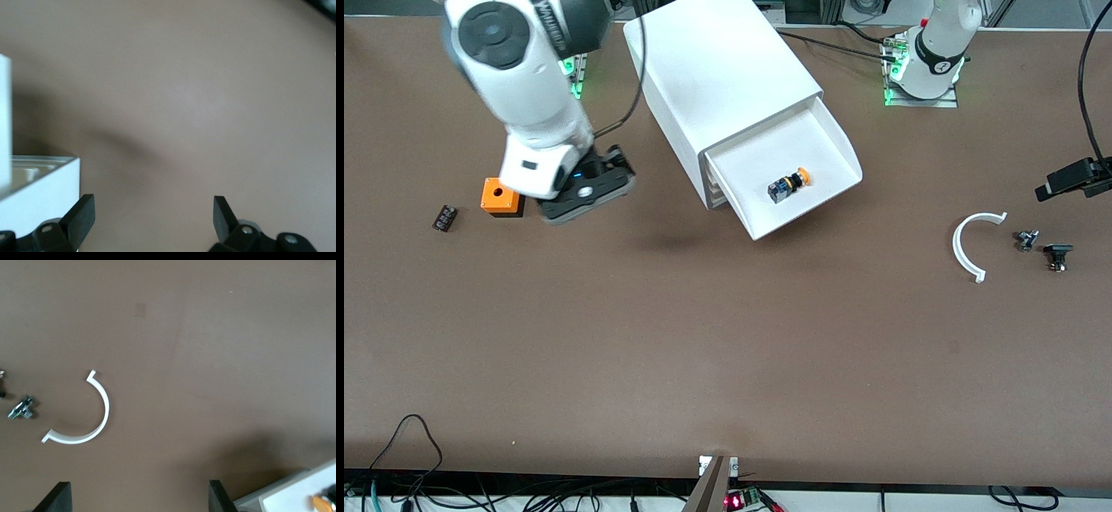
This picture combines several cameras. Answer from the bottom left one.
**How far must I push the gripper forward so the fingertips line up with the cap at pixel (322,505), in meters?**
around 0.231 m

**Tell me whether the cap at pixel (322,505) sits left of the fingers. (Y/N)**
N

